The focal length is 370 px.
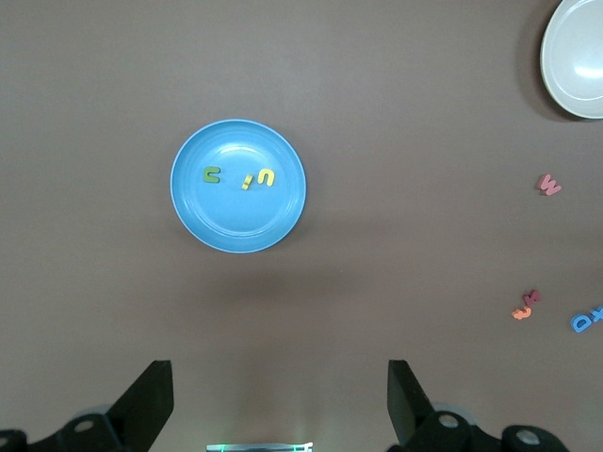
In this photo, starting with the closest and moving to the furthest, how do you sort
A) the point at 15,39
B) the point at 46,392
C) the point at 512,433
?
the point at 512,433 → the point at 15,39 → the point at 46,392

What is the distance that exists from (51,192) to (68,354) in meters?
0.273

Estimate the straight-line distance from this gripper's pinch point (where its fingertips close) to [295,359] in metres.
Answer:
0.498

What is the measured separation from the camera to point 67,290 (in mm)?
581

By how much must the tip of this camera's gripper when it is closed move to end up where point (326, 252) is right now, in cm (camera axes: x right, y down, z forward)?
(4.6, -2.6, 42.8)

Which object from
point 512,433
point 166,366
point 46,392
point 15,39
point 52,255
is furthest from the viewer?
point 46,392

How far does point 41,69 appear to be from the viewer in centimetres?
50.4

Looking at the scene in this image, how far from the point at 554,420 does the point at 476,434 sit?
2.640 feet

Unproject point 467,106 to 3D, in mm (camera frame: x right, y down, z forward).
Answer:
(248, -188, 552)

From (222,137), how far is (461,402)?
2.076ft

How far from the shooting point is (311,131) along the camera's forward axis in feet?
1.794

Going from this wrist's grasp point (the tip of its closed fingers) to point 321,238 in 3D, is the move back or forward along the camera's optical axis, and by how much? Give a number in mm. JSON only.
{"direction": "forward", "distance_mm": 422}

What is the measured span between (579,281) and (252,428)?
0.639 metres

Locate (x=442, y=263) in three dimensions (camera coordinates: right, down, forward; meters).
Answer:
(0.231, 0.055, 0.609)

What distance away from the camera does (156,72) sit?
20.25 inches

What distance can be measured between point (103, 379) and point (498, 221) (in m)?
0.720

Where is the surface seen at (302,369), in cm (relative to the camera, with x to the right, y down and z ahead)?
(-0.3, 24.5, 64.0)

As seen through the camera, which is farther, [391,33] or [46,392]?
[46,392]

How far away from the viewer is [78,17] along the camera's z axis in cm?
49.2

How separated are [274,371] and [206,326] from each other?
0.144 m

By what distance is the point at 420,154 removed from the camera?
56.5 centimetres

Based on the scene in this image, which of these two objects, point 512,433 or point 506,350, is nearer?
point 512,433

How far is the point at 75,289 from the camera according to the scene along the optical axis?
582 millimetres

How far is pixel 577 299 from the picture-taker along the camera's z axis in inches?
25.27

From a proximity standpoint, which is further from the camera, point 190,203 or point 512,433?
point 190,203

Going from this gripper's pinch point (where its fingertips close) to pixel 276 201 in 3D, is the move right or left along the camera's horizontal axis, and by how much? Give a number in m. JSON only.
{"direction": "left", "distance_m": 0.033}

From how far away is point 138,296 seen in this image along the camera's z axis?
591 millimetres
